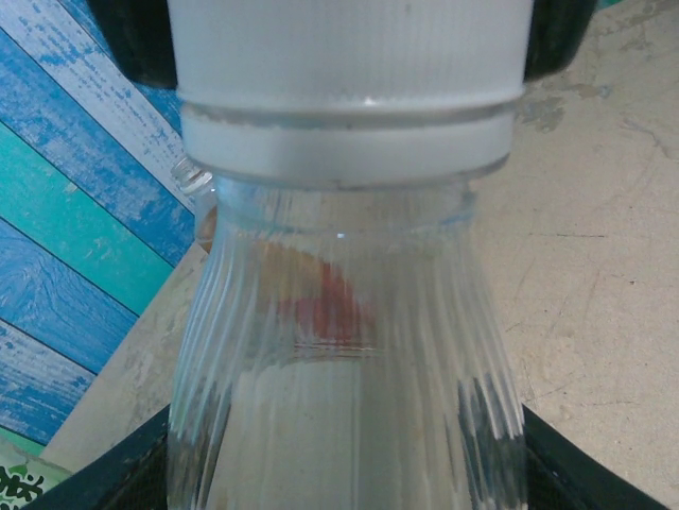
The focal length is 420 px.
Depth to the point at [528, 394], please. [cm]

23.4 centimeters

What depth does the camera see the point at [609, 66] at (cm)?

40.0 centimeters

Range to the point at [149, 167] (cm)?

66.0 centimeters

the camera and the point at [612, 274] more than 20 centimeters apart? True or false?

true

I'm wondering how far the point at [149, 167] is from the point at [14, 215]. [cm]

20.0 centimeters

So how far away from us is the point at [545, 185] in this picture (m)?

0.339 meters

